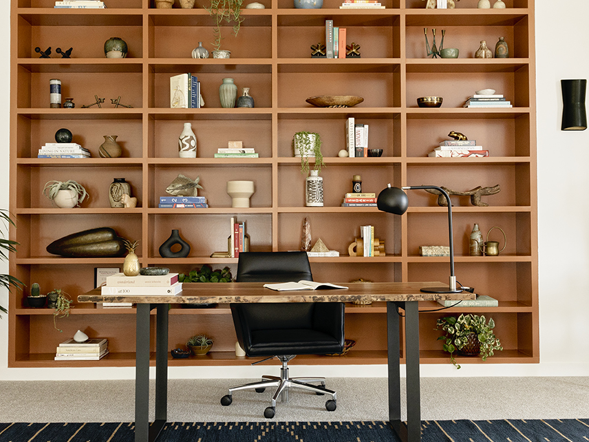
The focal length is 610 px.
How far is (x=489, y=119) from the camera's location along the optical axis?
470 centimetres

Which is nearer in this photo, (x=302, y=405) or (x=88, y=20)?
(x=302, y=405)

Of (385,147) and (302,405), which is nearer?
(302,405)

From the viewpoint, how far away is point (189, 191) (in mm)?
4462

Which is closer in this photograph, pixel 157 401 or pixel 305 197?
pixel 157 401

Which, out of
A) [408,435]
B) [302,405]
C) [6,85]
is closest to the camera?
[408,435]

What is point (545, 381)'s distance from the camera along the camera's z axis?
426 centimetres

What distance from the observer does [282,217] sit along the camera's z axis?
463cm

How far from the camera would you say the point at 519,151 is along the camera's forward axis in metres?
4.62

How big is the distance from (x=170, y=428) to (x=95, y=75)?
107 inches

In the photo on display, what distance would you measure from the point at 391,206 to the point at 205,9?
7.23ft

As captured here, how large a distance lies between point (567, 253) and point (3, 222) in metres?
4.06

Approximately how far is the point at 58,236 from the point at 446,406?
299 centimetres

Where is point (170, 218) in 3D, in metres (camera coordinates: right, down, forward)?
(-0.95, -0.02, 4.61)

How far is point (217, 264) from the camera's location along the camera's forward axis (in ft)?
14.8

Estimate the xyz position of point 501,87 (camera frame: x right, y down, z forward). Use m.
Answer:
(1.58, -1.02, 4.70)

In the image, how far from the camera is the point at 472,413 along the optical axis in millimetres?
3542

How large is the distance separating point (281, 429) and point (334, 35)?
2.73 meters

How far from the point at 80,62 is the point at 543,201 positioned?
11.4 feet

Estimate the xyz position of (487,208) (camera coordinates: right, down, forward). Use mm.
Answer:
(1368, -92, 4374)

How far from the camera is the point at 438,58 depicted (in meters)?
4.35

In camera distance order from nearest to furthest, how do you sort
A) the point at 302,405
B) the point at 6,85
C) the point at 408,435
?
the point at 408,435, the point at 302,405, the point at 6,85

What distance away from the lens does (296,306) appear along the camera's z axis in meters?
3.86
